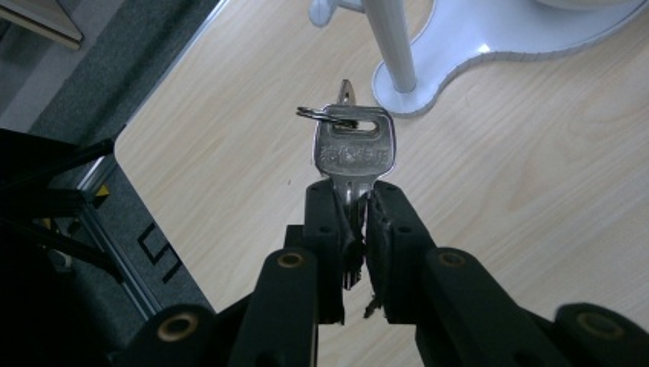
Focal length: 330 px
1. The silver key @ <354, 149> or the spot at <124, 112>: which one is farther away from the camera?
The spot at <124, 112>.
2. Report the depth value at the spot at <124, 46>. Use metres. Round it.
1.13 metres.
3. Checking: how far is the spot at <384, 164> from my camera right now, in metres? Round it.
0.11 metres.
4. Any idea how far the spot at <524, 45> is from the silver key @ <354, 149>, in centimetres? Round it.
24 centimetres.
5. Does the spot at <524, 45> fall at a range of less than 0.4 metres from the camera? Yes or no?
Yes.
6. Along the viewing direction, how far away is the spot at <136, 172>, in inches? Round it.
16 inches.
